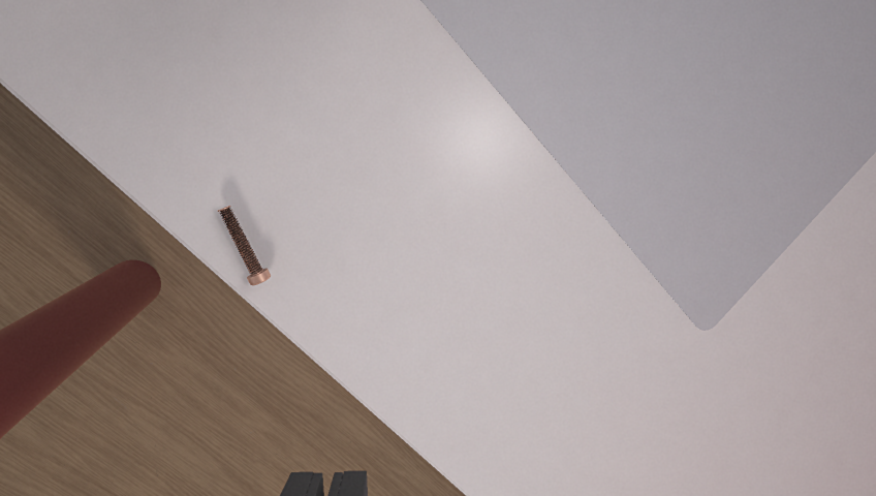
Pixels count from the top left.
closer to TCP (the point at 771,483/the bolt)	the bolt
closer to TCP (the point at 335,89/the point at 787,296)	the point at 335,89
